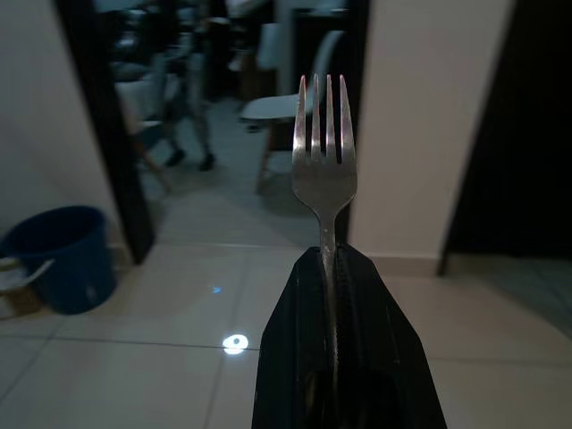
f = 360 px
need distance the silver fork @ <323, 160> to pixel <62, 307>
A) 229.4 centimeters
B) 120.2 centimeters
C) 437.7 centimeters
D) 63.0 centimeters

B

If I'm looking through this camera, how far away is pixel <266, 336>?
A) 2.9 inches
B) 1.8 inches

A

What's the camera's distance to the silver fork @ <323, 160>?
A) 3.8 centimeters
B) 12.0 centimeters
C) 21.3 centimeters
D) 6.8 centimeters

B

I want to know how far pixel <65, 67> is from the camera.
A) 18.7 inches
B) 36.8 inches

B

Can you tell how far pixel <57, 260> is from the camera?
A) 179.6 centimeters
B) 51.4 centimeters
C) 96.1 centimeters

C

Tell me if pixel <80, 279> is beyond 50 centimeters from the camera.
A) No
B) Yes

B

